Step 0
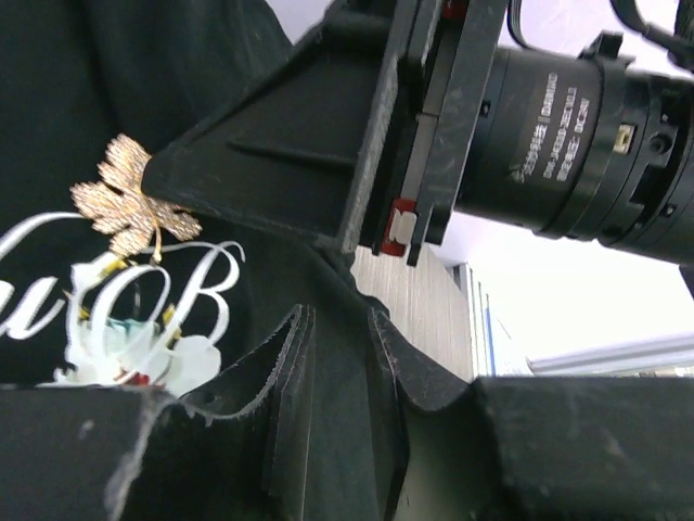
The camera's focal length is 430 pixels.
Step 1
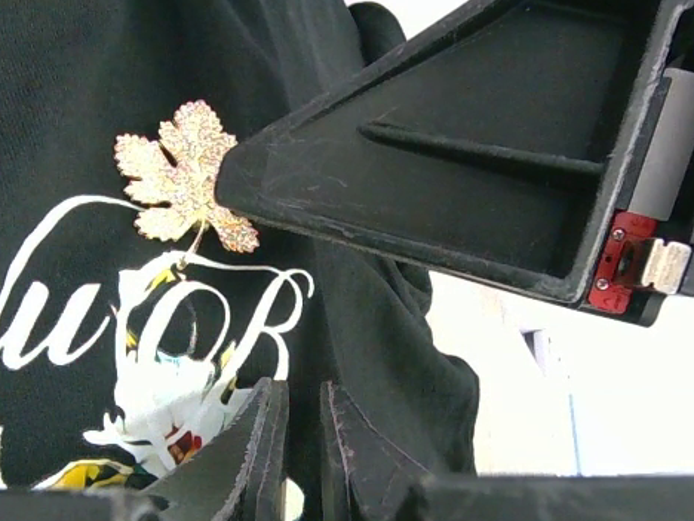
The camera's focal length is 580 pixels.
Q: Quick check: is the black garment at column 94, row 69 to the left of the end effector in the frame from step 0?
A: Yes.
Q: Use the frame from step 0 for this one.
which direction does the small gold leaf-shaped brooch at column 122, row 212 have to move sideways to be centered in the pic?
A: Right.
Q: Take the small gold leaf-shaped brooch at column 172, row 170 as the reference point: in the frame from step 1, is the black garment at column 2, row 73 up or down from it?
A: Up.
